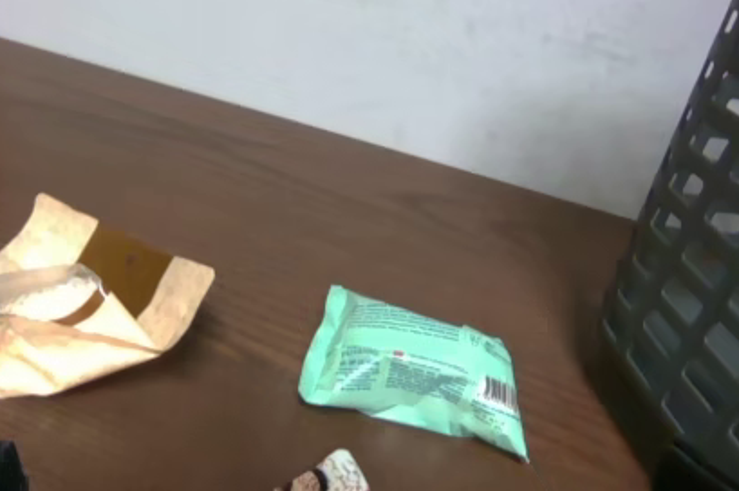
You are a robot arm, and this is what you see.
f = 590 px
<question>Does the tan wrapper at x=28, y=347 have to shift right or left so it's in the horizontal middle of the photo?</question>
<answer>right</answer>
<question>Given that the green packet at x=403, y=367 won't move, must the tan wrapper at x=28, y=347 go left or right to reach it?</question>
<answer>right</answer>
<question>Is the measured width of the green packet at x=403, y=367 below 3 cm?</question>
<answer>no</answer>
